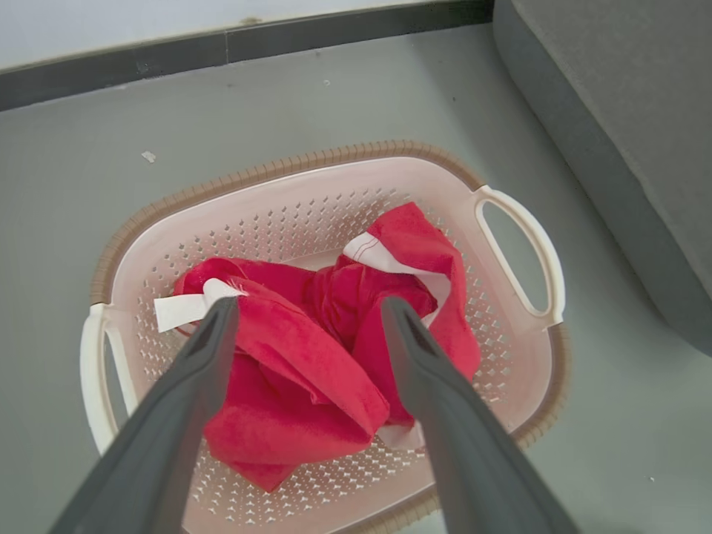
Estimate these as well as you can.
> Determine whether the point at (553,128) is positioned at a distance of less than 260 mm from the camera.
no
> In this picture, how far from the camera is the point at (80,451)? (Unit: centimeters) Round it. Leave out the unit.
30
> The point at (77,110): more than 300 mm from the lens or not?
yes
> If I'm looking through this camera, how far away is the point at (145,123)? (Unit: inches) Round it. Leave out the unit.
17
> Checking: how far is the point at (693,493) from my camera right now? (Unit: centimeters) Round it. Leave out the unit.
42
